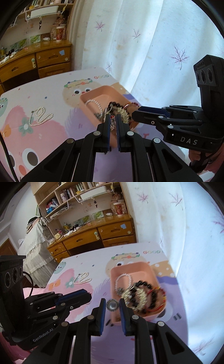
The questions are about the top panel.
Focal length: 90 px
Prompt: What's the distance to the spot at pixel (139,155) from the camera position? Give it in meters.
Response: Roughly 0.050 m.

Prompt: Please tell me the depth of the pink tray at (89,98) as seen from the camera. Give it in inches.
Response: Roughly 11.4 in.

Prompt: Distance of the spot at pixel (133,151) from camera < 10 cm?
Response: Yes.

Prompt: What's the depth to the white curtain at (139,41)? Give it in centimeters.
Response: Roughly 31.4 cm.

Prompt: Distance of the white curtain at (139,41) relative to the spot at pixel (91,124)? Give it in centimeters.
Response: Roughly 37.8 cm.

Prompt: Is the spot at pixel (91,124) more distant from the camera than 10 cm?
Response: Yes.

